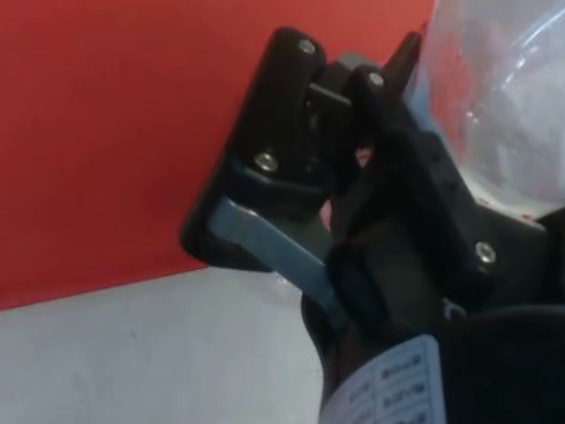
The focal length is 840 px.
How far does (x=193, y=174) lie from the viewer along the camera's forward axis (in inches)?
16.39

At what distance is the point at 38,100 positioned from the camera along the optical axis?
392 millimetres

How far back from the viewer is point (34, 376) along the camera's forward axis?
1.467ft

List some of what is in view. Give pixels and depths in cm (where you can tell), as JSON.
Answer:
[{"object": "bottle", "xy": [564, 91]}, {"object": "tray", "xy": [107, 36], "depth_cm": 38.5}]

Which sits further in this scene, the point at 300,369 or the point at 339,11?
the point at 300,369

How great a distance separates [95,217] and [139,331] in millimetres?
68

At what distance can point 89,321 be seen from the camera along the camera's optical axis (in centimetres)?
44.1

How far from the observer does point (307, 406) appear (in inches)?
18.93

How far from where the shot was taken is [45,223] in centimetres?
41.5

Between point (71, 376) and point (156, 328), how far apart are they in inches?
1.96

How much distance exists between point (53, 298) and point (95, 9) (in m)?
0.142

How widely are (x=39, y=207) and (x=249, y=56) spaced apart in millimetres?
123

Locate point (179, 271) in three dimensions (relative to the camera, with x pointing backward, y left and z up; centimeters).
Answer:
(-42.4, 5.1, -3.0)

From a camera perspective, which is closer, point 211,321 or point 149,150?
point 149,150

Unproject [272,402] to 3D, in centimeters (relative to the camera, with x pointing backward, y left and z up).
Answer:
(-47.7, 0.5, -10.7)

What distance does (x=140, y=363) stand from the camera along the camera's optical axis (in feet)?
1.490

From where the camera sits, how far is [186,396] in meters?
0.467
